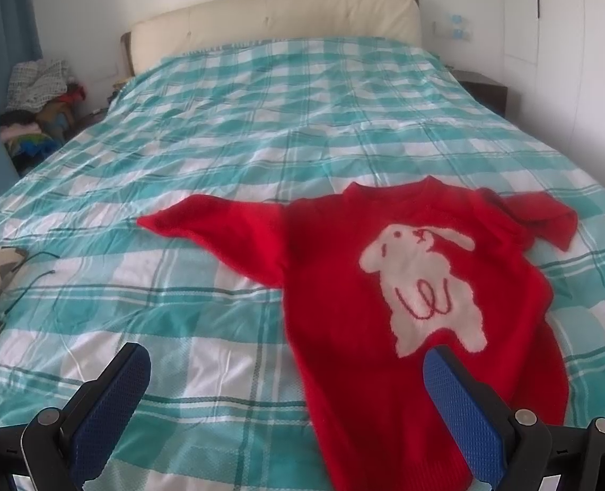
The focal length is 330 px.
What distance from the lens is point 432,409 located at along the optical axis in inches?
10.11

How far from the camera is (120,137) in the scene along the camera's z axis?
101.0cm

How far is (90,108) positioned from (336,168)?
2184 mm

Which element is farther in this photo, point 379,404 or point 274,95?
point 274,95

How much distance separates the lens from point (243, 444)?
247 millimetres

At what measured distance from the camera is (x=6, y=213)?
667mm

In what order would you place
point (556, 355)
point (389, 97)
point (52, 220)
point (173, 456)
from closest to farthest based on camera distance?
point (173, 456), point (556, 355), point (52, 220), point (389, 97)

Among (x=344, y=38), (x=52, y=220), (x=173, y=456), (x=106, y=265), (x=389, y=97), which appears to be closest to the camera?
(x=173, y=456)

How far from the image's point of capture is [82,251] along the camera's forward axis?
0.50m

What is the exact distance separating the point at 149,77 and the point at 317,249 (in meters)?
1.60

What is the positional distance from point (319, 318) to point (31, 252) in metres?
0.62

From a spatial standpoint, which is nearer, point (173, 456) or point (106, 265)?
point (173, 456)

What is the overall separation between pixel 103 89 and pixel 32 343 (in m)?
2.14

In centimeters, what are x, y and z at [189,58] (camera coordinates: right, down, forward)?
(-57.3, -97.9, 142.3)

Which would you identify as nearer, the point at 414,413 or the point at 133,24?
the point at 414,413

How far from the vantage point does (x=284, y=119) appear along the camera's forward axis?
92.5 centimetres

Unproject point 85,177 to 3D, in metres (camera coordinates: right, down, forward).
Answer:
(-0.605, -0.195, 0.755)

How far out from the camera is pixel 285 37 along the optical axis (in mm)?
1433

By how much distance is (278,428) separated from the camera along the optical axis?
0.26m

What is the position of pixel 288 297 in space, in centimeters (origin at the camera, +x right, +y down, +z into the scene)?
(-1.7, 6.2, 38.6)

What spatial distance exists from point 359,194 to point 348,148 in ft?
0.79

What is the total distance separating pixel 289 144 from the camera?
758 millimetres

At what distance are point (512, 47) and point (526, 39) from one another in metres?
0.17
